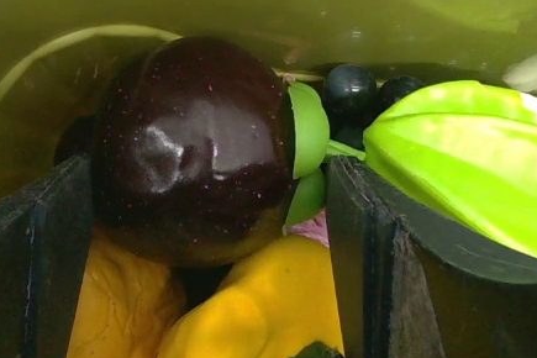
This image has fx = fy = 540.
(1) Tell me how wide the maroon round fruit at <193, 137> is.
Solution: I'd put it at 2.0 inches.
